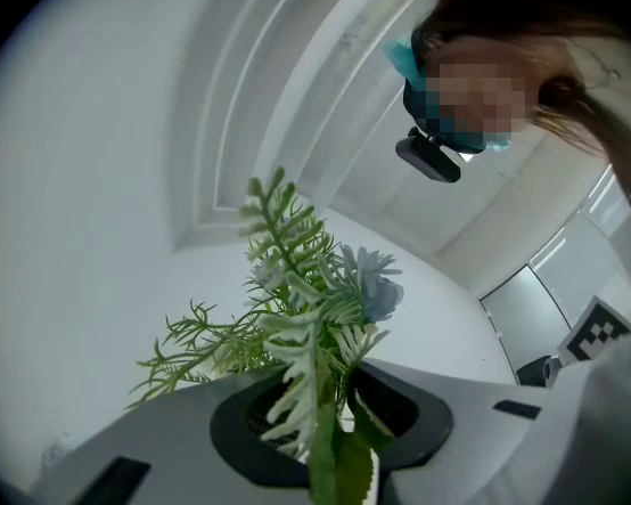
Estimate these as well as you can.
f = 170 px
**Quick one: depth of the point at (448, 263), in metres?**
About 2.32 metres.

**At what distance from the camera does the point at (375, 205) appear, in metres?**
2.02 metres.

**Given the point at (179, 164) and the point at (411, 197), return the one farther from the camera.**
the point at (411, 197)

